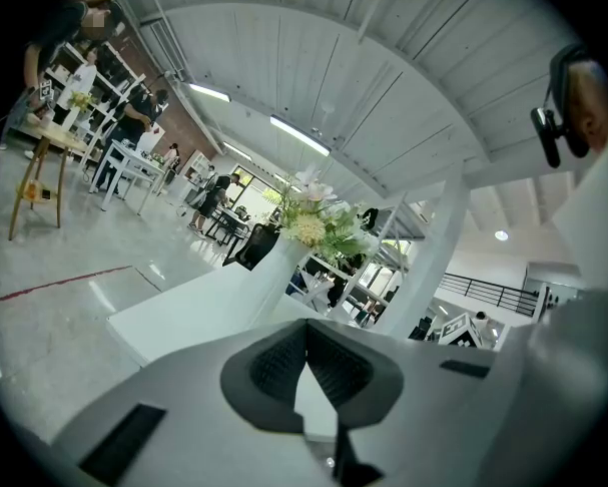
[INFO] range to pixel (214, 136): 3.98 m
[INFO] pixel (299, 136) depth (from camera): 2.19 m
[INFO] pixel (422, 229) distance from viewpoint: 1.33 m
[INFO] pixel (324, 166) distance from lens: 3.30 m
